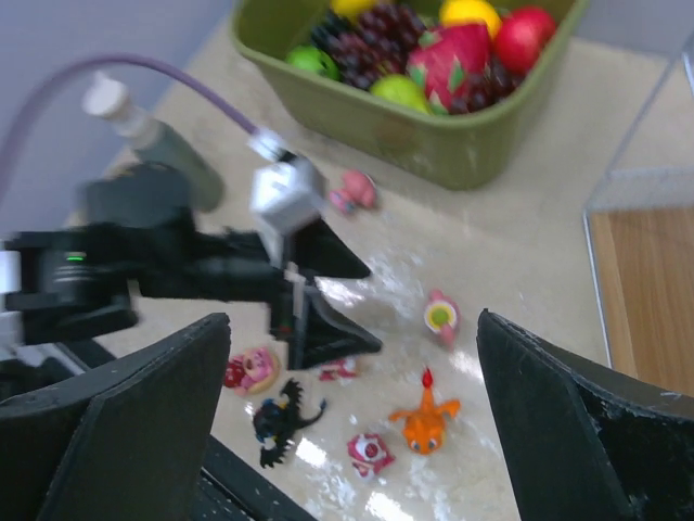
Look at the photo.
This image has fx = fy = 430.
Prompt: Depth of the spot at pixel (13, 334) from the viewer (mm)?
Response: Somewhere near 293 millimeters.

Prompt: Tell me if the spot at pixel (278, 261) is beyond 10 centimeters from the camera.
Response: yep

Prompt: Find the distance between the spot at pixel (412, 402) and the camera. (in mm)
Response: Roughly 474 millimeters.

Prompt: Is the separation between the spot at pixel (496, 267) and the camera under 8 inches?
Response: nope

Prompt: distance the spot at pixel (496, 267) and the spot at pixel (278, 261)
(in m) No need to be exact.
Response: I get 0.29 meters.

